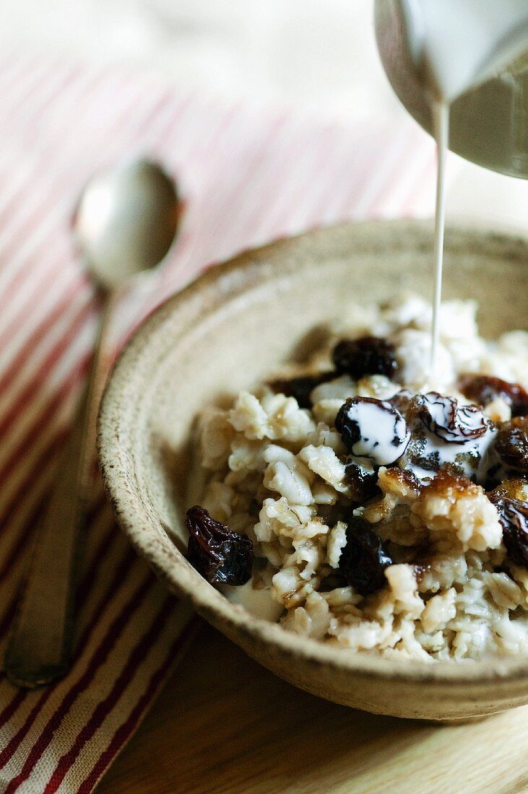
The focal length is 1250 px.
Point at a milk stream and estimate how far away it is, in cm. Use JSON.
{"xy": [440, 217], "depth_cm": 27.3}
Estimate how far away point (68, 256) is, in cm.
38.4
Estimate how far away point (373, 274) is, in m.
0.324
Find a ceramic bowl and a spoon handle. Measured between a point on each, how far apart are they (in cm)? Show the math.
Ceramic bowl: pixel (241, 356), depth: about 31.5 cm
Spoon handle: pixel (58, 547), depth: about 29.1 cm
Gap across the image: about 6.2 cm
Depth gap = 31.5 - 29.1 = 2.4 cm
Straight-line distance = sqrt(gap across the image^2 + depth gap^2) = sqrt(6.2^2 + 2.4^2) = 6.6 cm
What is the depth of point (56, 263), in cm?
38.1
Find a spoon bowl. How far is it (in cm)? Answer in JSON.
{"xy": [127, 221], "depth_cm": 37.3}
